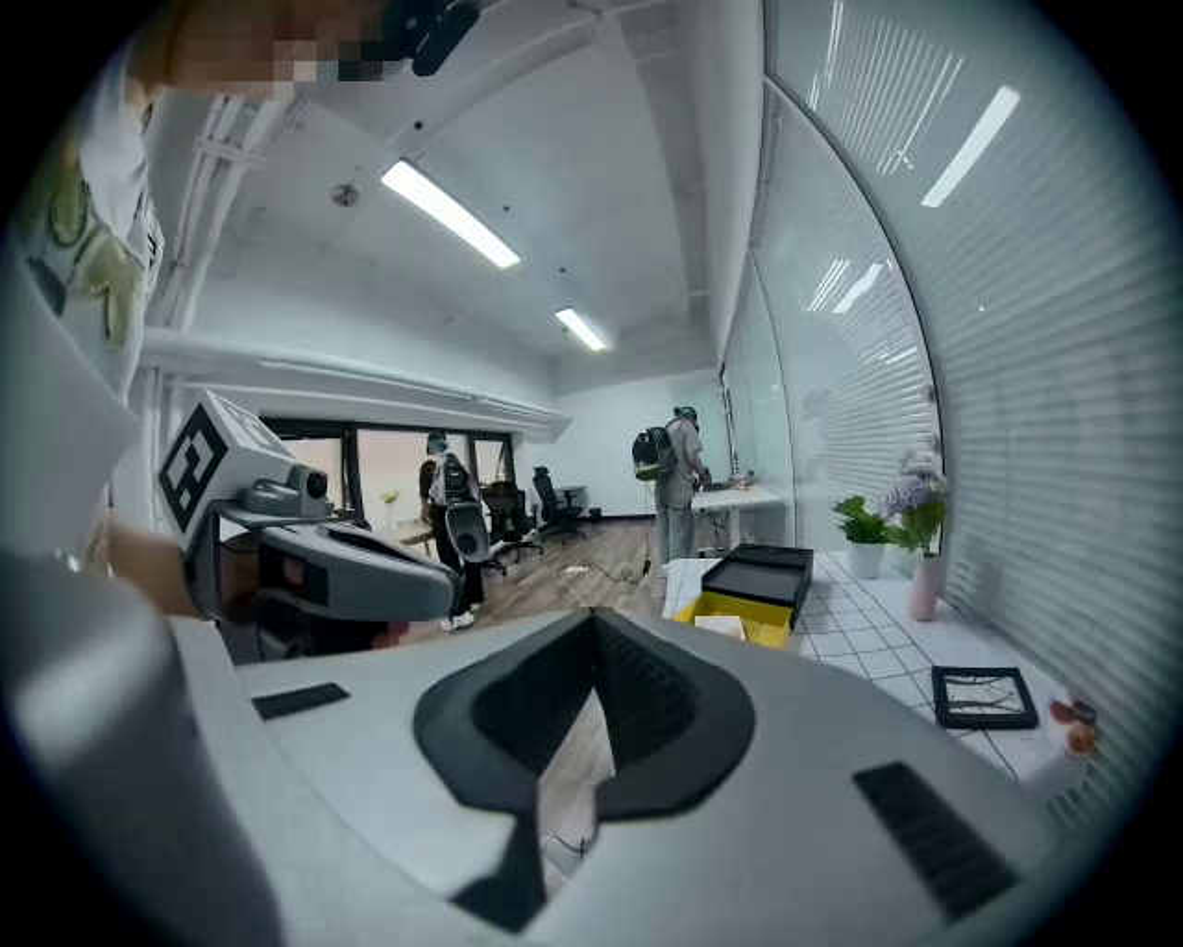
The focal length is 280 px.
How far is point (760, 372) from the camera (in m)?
1.844
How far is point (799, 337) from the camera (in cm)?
105.9
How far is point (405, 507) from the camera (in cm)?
279.3
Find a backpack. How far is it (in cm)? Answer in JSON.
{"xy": [655, 461], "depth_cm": 211.4}
